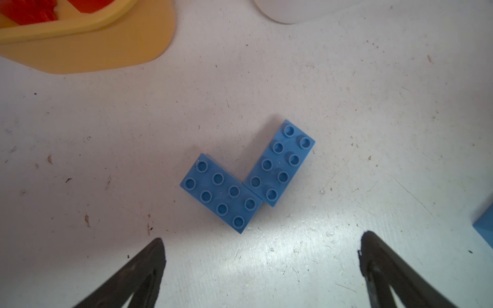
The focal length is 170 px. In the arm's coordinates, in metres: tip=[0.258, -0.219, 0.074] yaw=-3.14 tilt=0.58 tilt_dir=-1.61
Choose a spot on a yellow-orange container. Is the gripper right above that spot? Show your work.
Yellow-orange container: pixel (119, 36)
Going straight down, the gripper lands at: (244, 226)
Error right in the image ≈ -0.089 m
Error up in the image ≈ 0.128 m
Image right, in the arm's axes = (cos(yaw), sin(yaw)) = (cos(-3.14), sin(-3.14)) = (-1.000, -0.002)
Image up, in the arm's axes = (-sin(yaw), cos(yaw)) = (0.002, -1.000)
Move = error right × image right + error up × image up = -0.089 × (-1.000, -0.002) + 0.128 × (0.002, -1.000) = (0.089, -0.128) m
Goal = tip + move = (0.258, -0.219) + (0.089, -0.128) = (0.347, -0.347) m
Distance to move = √(0.089² + (-0.128)²) = 0.156 m
Lined up (within 0.02 m)? 0.156 ≥ 0.02, so no
